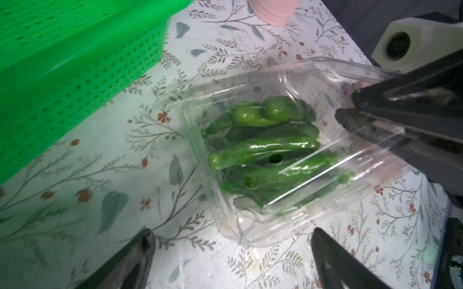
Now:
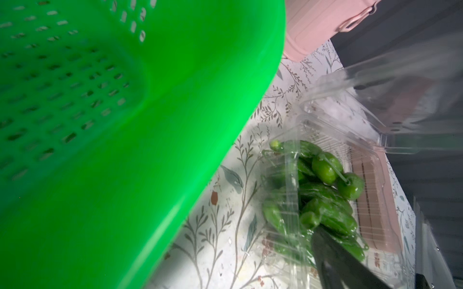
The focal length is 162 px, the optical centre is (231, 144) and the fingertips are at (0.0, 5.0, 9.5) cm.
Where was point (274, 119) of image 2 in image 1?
[254, 68]
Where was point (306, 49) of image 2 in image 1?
[283, 12]
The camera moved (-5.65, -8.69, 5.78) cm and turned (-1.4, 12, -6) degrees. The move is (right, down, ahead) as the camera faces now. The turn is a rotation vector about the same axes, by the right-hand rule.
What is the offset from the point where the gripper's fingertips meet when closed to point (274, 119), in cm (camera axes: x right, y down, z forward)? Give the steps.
Match in image 1: (254, 68)
Lens distortion: small, but non-square pixels can throw off triangulation
Depth: about 19.7 cm
Right of the camera: about 5.2 cm
Down from the camera: about -2.8 cm
Offset = (right, down, depth) - fingertips = (5.2, -2.8, 19.7) - (0.0, 5.0, 9.5) = (5.2, -7.8, 10.2) cm
Between the fingers? no
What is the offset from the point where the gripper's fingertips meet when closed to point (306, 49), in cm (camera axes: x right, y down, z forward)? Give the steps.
Match in image 1: (283, 12)
Lens distortion: small
With the camera's turn undone = (283, 12) rotated by (1.4, -12, 6) degrees = (261, 17)
Parallax in x = 261 - 306 = -45 px
Pixels from centre = 261 - 231 = 30 px
Depth = (focal length * move right - pixels from centre * move ahead) / parallax = (162 * (-5.65) - 30 * 5.78) / (-45) = (-915.3 - 173.4) / (-45) = -1088.7 / (-45) = 24.2 cm
Right of the camera: about 11.3 cm
Down from the camera: about -13.3 cm
Offset = (right, down, depth) - fingertips = (11.3, -13.3, 24.2) - (0.0, 5.0, 9.5) = (11.3, -18.3, 14.7) cm
Between the fingers? no
